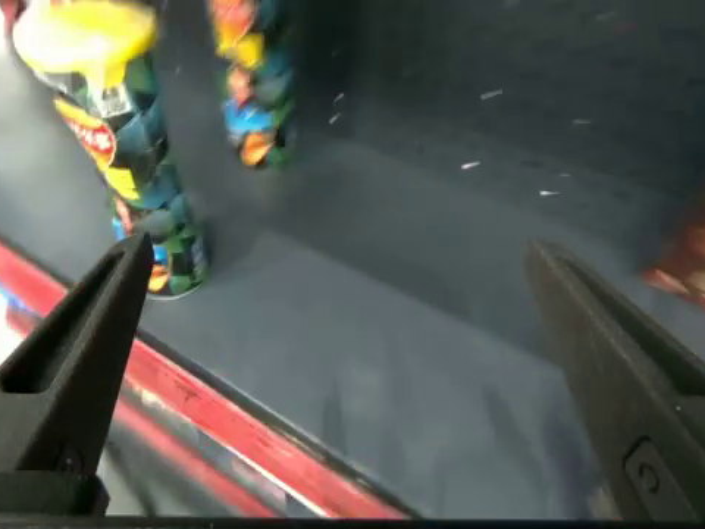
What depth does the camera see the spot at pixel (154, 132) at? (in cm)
27.2
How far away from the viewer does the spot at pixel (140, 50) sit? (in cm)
23.1
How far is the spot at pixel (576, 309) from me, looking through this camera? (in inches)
4.0
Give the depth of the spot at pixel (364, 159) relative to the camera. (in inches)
18.9
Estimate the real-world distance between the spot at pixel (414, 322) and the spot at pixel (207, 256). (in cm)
18.1
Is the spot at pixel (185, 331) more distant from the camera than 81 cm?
Nope
